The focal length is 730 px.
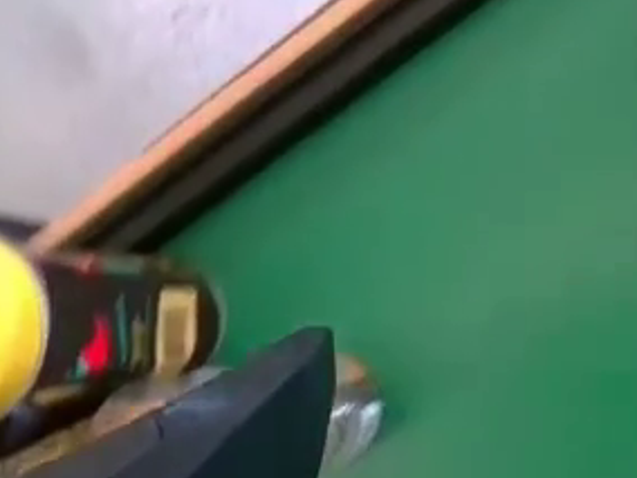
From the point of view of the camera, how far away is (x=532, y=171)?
250mm

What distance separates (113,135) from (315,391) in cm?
124.2

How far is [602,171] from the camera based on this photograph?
0.793 feet

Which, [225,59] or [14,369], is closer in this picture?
[14,369]

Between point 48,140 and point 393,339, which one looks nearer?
point 393,339

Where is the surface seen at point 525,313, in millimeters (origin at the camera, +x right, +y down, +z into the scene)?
(73, 26, 247)

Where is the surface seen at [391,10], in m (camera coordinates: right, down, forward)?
(0.026, -0.082, 0.260)

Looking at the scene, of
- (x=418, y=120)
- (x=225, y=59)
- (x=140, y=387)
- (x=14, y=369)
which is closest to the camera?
(x=14, y=369)

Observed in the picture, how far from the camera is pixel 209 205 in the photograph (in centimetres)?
29.1

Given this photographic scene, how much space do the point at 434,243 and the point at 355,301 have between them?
3.6 centimetres

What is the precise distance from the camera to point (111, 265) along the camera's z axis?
239 mm

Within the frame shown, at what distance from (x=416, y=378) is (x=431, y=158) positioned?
80 mm

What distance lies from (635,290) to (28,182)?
4.105 ft

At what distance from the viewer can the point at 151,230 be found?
0.285 metres

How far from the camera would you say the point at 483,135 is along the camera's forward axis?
258 millimetres

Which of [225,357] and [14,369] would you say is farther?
[225,357]

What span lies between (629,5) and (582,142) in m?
0.052

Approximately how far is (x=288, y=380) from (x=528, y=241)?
0.178 meters

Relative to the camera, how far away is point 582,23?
0.249 metres

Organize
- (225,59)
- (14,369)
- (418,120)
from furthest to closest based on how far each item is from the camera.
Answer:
(225,59), (418,120), (14,369)

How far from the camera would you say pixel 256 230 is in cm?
28.6

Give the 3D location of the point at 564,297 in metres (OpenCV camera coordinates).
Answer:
(0.085, 0.020, 0.243)

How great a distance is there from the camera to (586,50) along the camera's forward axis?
24.7 cm
